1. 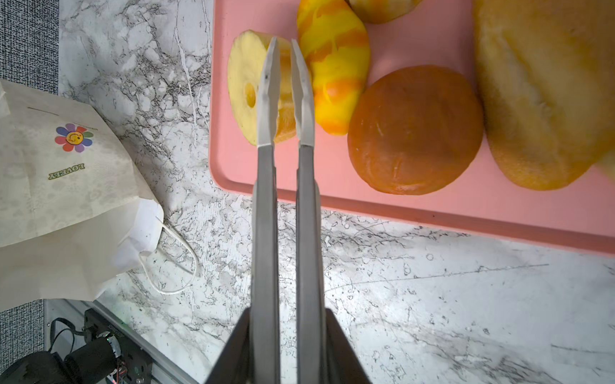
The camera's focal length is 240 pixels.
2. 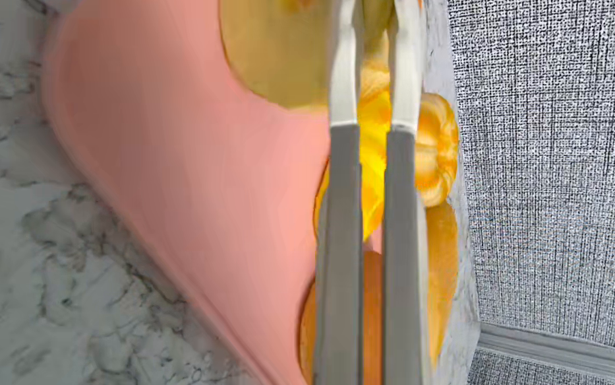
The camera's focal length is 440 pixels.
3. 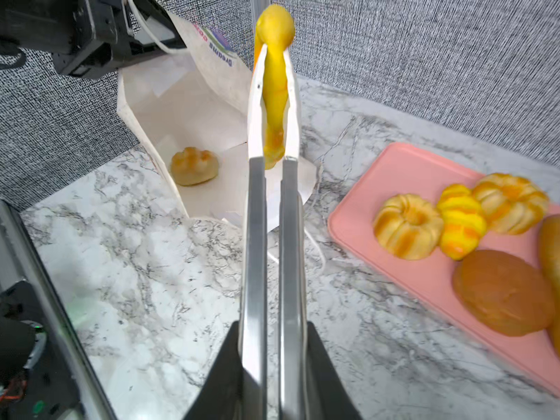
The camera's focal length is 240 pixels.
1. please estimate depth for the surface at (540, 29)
About 38.7cm
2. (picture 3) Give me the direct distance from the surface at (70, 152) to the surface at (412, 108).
About 78.4cm
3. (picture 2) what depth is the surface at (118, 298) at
About 17.8cm
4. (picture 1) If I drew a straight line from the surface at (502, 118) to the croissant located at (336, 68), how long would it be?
About 11.8cm
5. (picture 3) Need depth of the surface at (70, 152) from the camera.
About 48.6cm
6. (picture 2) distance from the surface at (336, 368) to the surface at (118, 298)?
About 12.5cm
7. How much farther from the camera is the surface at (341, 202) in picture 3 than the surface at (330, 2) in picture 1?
20.0cm
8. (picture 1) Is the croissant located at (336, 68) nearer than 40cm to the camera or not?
Yes
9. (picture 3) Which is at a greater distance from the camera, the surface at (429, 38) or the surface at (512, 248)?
The surface at (429, 38)
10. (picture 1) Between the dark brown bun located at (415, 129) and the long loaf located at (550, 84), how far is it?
About 6.8cm
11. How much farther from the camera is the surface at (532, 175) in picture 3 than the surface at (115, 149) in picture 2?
25.8cm
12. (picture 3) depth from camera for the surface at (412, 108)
About 57.3cm
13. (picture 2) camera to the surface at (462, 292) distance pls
About 60.9cm
